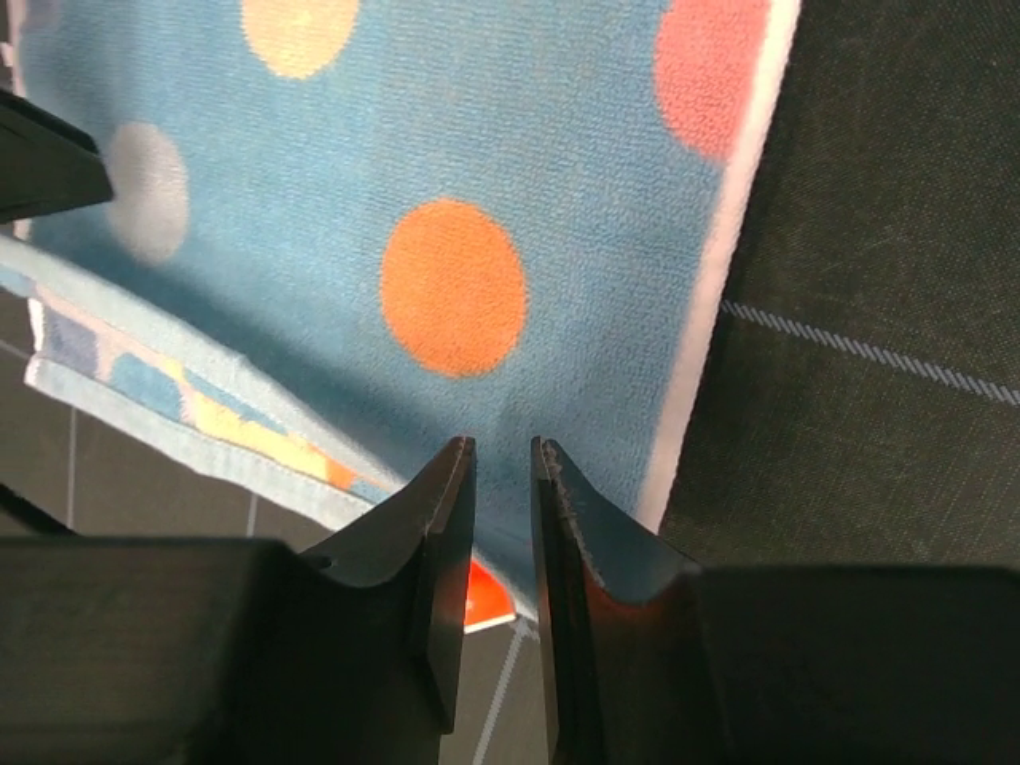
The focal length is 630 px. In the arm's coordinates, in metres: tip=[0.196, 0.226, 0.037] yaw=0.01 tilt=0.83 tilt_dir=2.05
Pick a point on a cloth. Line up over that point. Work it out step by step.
Cloth: at (478, 161)
Where the gripper would land: (531, 441)
Gap right in the picture ≈ -0.013 m
Gap up in the picture ≈ 0.071 m
Picture right, in the arm's axes = (cos(yaw), sin(yaw)) = (cos(0.01), sin(0.01)) = (1.000, 0.010)
Picture up, in the arm's axes = (-sin(yaw), cos(yaw)) = (-0.010, 1.000)
Move = gap right · picture right + gap up · picture up = -0.013 · (1.000, 0.010) + 0.071 · (-0.010, 1.000) = (-0.014, 0.071) m
Goal = tip + move = (0.196, 0.226) + (-0.014, 0.071) = (0.182, 0.297) m
Length of the move = √((-0.014)² + 0.071²) = 0.072 m
Lined up to begin with (within 0.02 m)? 0.072 ≥ 0.02, so no
